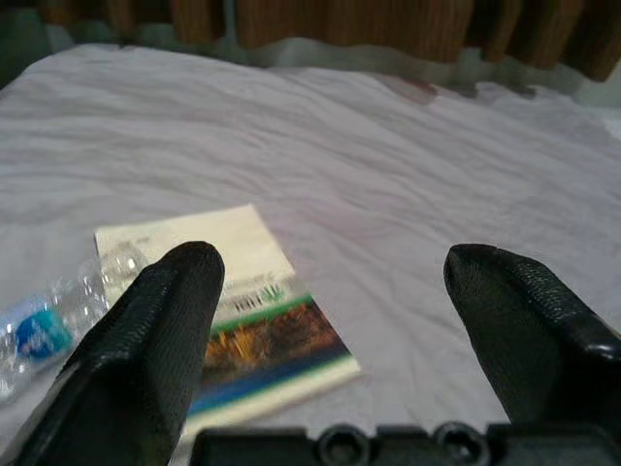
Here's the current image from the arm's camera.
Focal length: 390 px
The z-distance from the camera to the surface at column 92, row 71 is 80.7 centimetres.
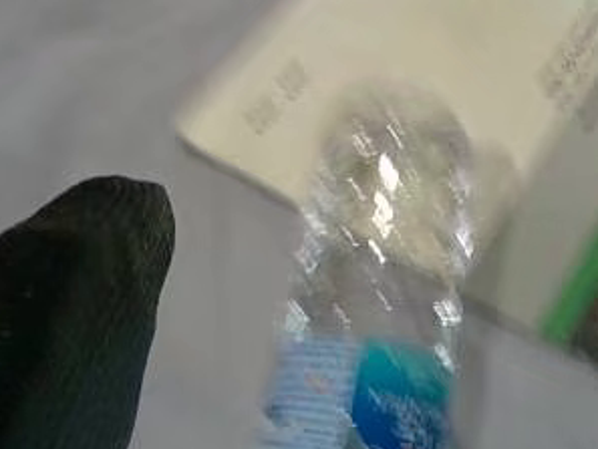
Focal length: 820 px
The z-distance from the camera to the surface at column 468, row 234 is 27.7 centimetres.
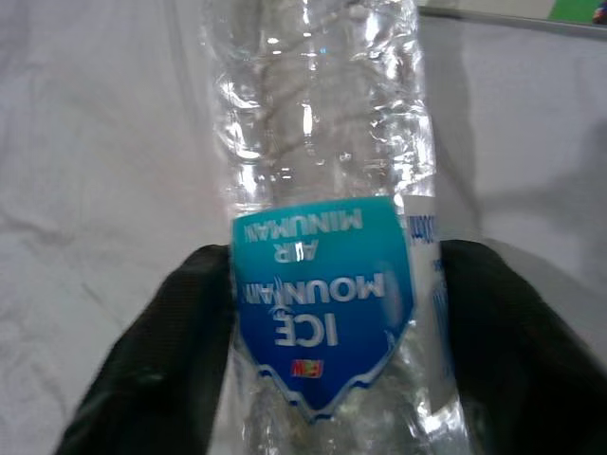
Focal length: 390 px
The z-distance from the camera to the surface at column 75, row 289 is 13.9 centimetres.
